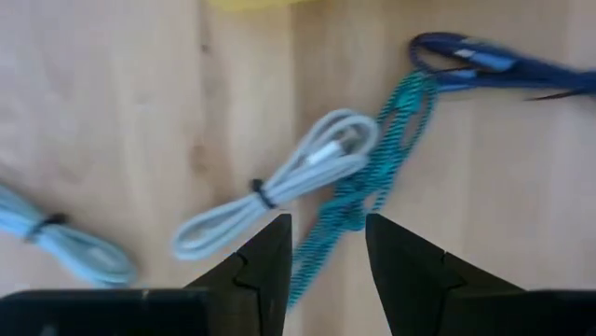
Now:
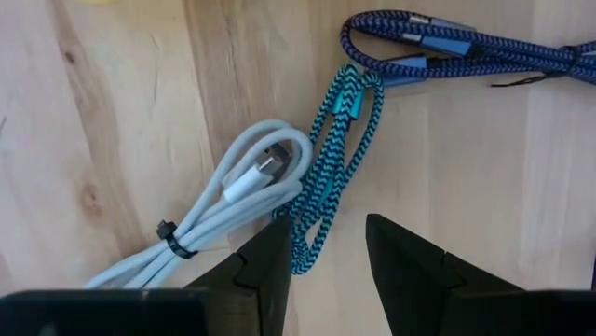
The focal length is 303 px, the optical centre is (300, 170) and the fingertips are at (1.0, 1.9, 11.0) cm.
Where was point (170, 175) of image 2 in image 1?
[262, 143]
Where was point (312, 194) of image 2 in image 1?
[372, 172]
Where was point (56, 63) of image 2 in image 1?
[194, 52]
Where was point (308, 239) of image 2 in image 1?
[366, 205]
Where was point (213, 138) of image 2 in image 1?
[299, 118]
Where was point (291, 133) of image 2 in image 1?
[363, 119]
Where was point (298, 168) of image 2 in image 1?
[366, 145]
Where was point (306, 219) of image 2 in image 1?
[366, 190]
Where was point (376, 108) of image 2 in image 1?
[430, 108]
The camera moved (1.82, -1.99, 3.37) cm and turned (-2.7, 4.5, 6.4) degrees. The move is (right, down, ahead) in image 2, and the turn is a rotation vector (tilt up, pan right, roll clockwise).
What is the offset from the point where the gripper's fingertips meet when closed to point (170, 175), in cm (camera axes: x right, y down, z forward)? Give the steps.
In image 1: (262, 143)
Lens distortion: small
Without the rotation = (262, 143) rotated by (2.7, -4.5, -6.4) degrees = (234, 134)
Shift in x = 234 − 170 = 64 px
Pixels from centre = 234 − 300 = -66 px
Depth = (focal length × move right − pixels from centre × move ahead) ÷ shift = (303 × 1.82 − (-66) × 3.37) ÷ 64 = (551.46 − (-222.42)) ÷ 64 = 773.88 ÷ 64 = 12.1 cm
Right of the camera = (x − centre x) × depth ÷ focal length = (170 − 300) × 12.1 ÷ 303 = -5.2 cm
Down from the camera = (y − centre y) × depth ÷ focal length = (175 − 170) × 12.1 ÷ 303 = 0.2 cm
From the fingertips = (right, down, depth) − fingertips = (-5.2, 0.2, 12.1) − (1.0, 1.9, 11.0) = (-6.2, -1.7, 1.1) cm
Between the fingers? no
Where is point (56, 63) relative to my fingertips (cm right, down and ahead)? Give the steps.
In image 1: (194, 52)
Lens distortion: small
Without the rotation = (194, 52) rotated by (2.7, -4.5, -6.4) degrees = (150, 46)
Shift in x = 150 − 56 = 94 px
Pixels from centre = 150 − 300 = -150 px
Depth = (focal length × move right − pixels from centre × move ahead) ÷ shift = (303 × 1.82 − (-150) × 3.37) ÷ 94 = (551.46 − (-505.5)) ÷ 94 = 1056.96 ÷ 94 = 11.2 cm
Right of the camera ≈ -9.2 cm
Down from the camera ≈ -4.0 cm
From the fingertips = (right, down, depth) − fingertips = (-9.2, -4.0, 11.2) − (1.0, 1.9, 11.0) = (-10.2, -5.9, 0.2) cm
Between the fingers? no
